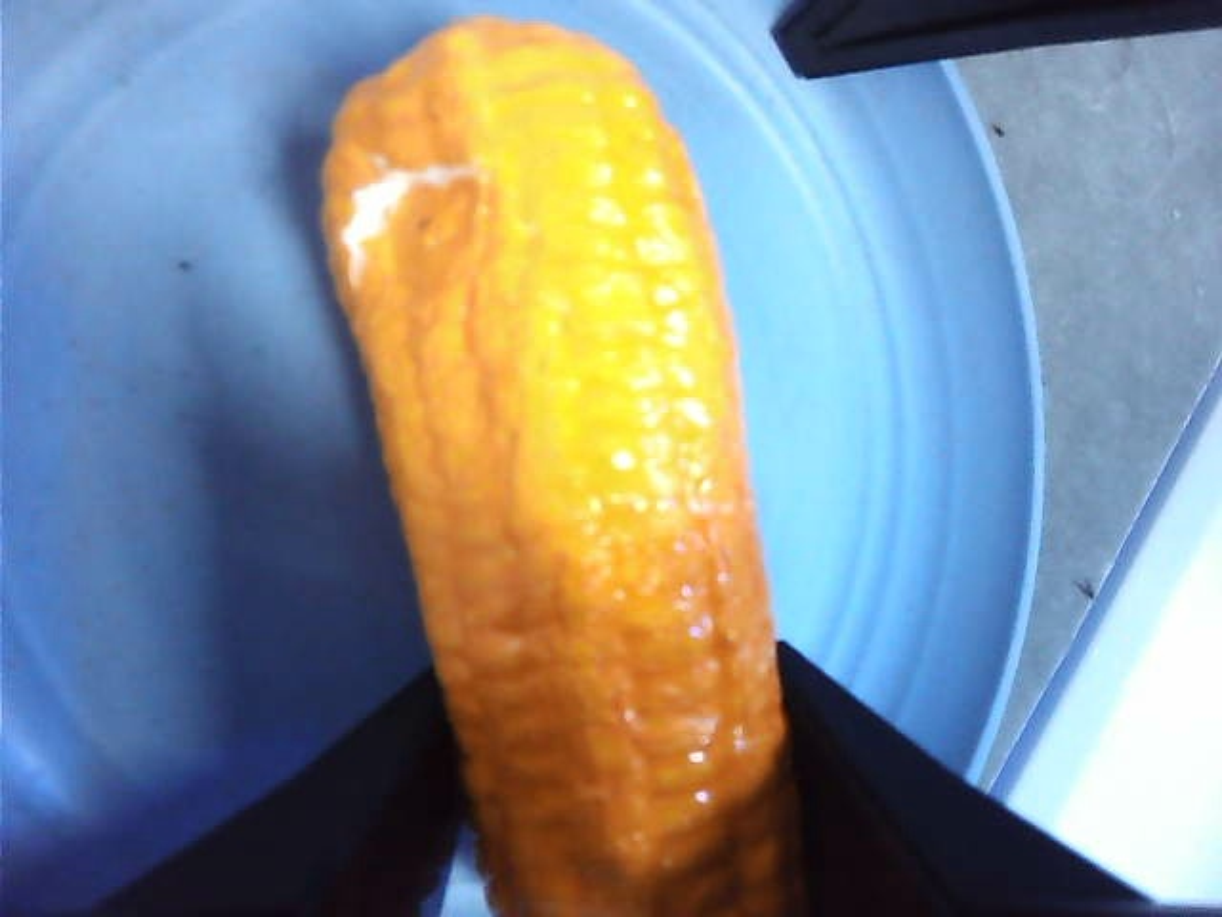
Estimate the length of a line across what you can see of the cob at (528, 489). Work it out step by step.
True size ≈ 4.2 cm
Edge pixels: (402, 517), (744, 442)
Apparent size = √((744 - 402)² + (517 - 442)²) = 350 px
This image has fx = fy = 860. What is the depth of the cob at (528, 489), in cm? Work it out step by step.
Depth = focal length · true size / apparent size = 860 · 4.2 / 350 = 10.3 cm
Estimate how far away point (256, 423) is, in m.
0.137
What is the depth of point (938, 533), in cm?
19.3
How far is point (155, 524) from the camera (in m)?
0.128
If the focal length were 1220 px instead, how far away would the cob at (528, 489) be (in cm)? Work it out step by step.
Depth = focal length · true size / apparent size = 1220 · 4.2 / 350 = 14.6 cm
